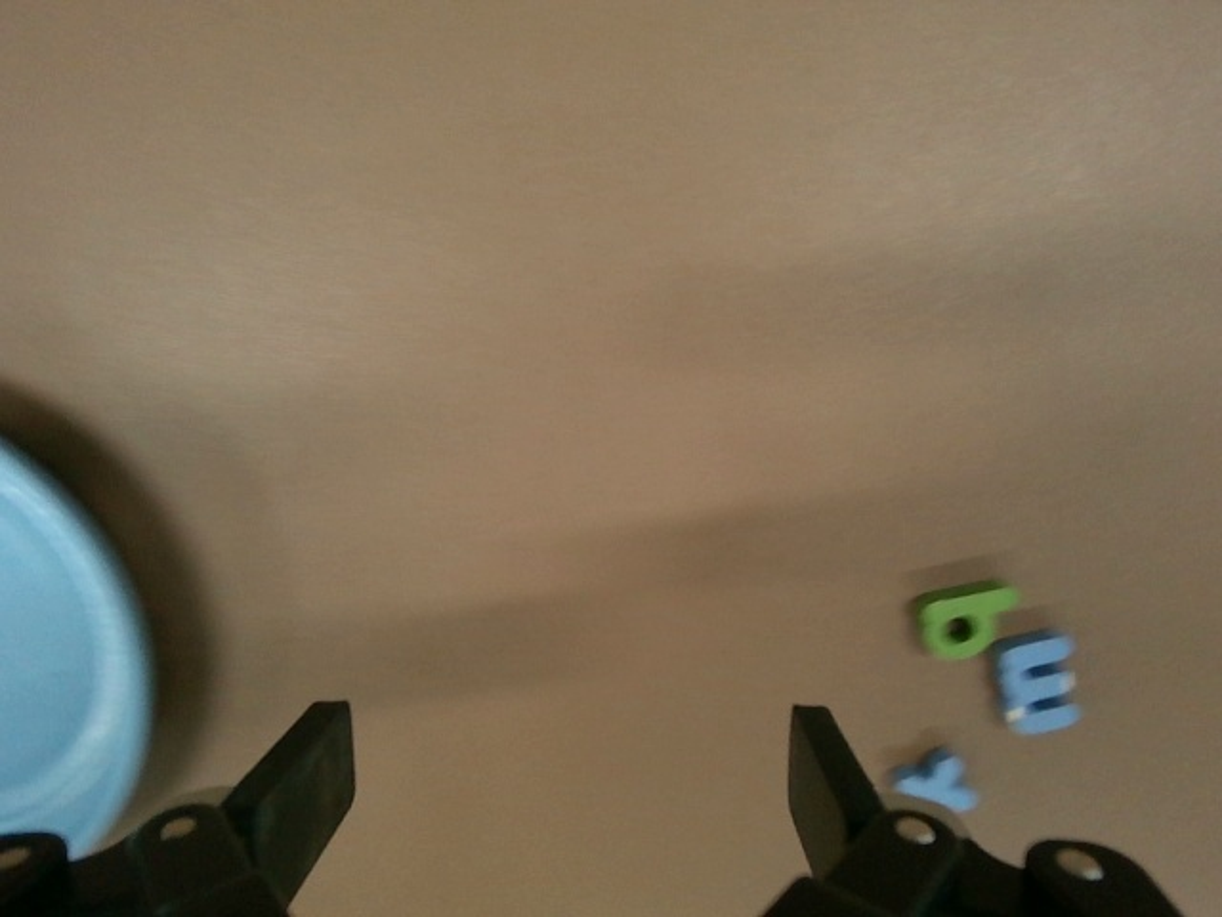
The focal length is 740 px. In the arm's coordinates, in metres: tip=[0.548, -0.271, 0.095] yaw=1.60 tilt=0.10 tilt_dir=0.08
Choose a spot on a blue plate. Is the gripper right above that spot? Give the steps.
Blue plate: at (58, 669)
Going straight down, the gripper lands at: (586, 588)
Gap right in the image ~ -0.190 m
Gap up in the image ~ -0.024 m
Image right, in the arm's axes = (cos(yaw), sin(yaw)) = (cos(1.60), sin(1.60)) = (-0.029, 1.000)
Image up, in the arm's axes = (-sin(yaw), cos(yaw)) = (-1.000, -0.029)
Move = gap right * image right + gap up * image up = -0.190 * (-0.029, 1.000) + (-0.024) * (-1.000, -0.029) = (0.030, -0.189) m
Goal = tip + move = (0.548, -0.271) + (0.030, -0.189) = (0.578, -0.460) m
Length of the move = sqrt(0.030**2 + (-0.189)**2) = 0.191 m
Lined up (within 0.02 m)? 0.191 >= 0.02, so no
